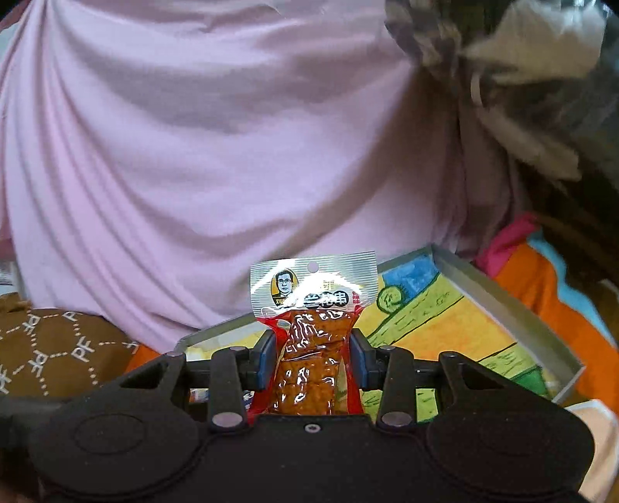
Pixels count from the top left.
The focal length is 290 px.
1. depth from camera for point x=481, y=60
about 0.16 m
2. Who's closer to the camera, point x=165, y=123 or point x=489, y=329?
point x=489, y=329
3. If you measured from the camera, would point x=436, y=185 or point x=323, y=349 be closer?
point x=323, y=349
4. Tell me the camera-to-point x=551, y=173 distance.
about 0.21 m
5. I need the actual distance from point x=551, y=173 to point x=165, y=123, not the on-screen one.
about 0.47 m
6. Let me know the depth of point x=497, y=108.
about 0.21 m
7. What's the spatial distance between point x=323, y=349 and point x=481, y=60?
about 0.24 m
